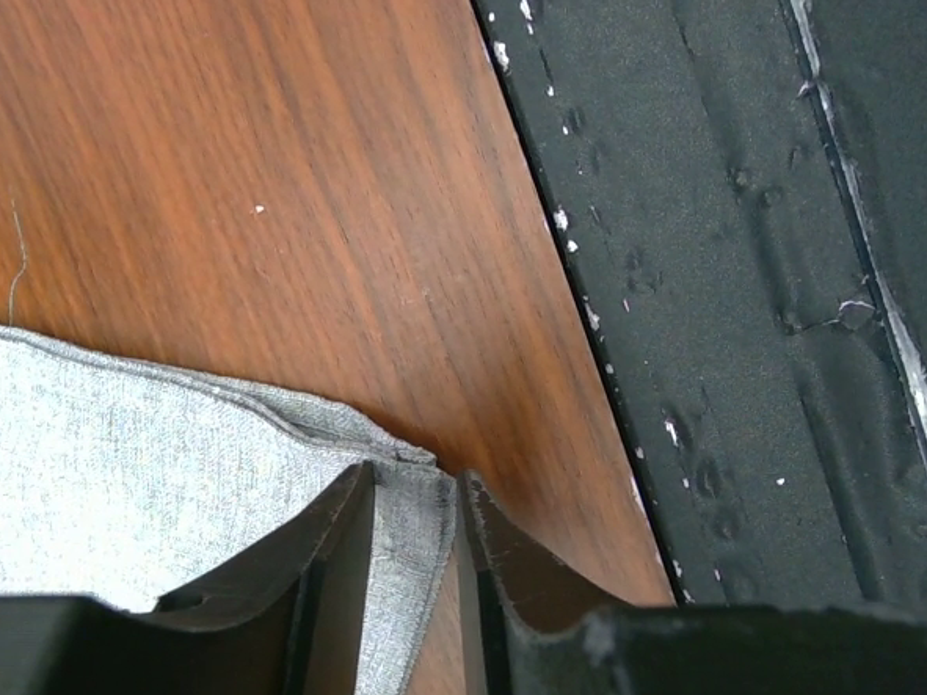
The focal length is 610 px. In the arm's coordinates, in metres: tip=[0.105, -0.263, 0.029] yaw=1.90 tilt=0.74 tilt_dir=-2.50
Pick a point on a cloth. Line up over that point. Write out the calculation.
Cloth: at (98, 474)
Where the gripper would land: (430, 467)
Gap right in the picture ≈ -0.106 m
Gap up in the picture ≈ -0.010 m
Picture right, in the arm's axes = (cos(yaw), sin(yaw)) = (cos(1.90), sin(1.90)) = (-0.323, 0.946)
Picture up, in the arm's axes = (-sin(yaw), cos(yaw)) = (-0.946, -0.323)
Move = gap right * picture right + gap up * picture up = -0.106 * (-0.323, 0.946) + (-0.010) * (-0.946, -0.323) = (0.044, -0.097) m
Target = tip + move = (0.105, -0.263) + (0.044, -0.097) = (0.149, -0.360) m
Distance to move = sqrt(0.044^2 + (-0.097)^2) = 0.107 m
Lined up before moving (within 0.02 m)? 0.107 >= 0.02, so no
